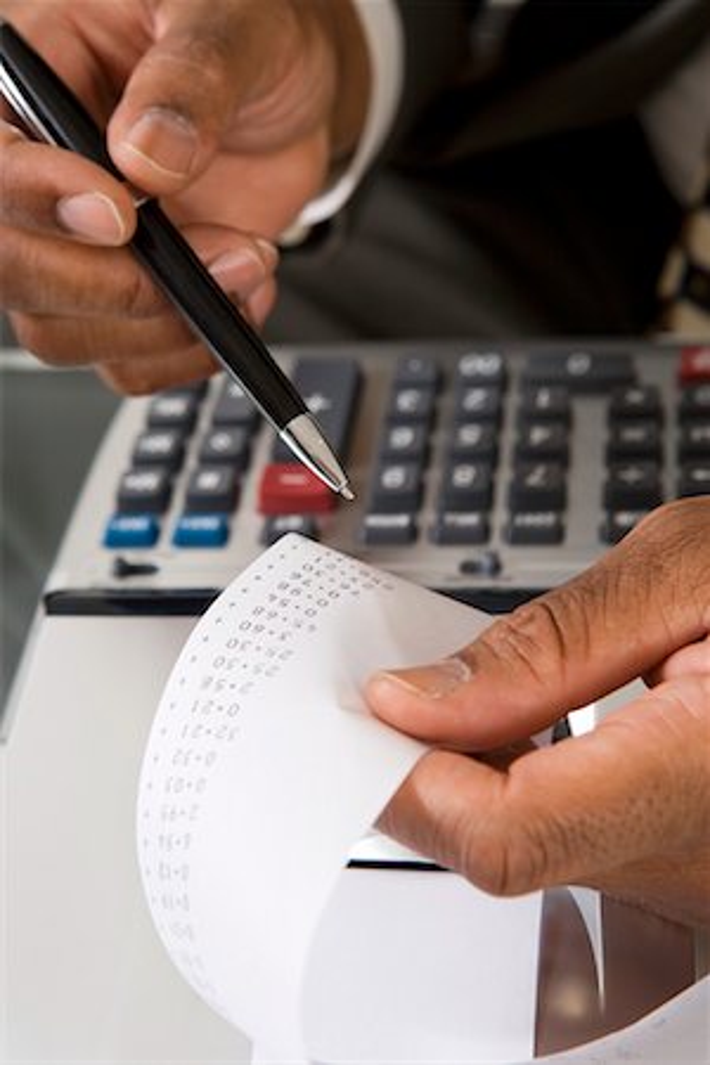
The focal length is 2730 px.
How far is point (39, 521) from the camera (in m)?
0.85
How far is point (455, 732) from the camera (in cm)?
54.2
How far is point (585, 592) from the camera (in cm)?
56.5
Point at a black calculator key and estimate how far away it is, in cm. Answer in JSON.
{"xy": [581, 370], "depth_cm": 71.7}
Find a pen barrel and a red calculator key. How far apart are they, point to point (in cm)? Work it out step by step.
Pen barrel: pixel (214, 315), depth ~ 64.3 cm
Red calculator key: pixel (292, 491), depth ~ 68.5 cm
Gap across the image ~ 4.4 cm
Depth gap = 68.5 - 64.3 = 4.2 cm
Straight-line distance = sqrt(gap across the image**2 + depth gap**2) = sqrt(4.4**2 + 4.2**2) = 6.1 cm
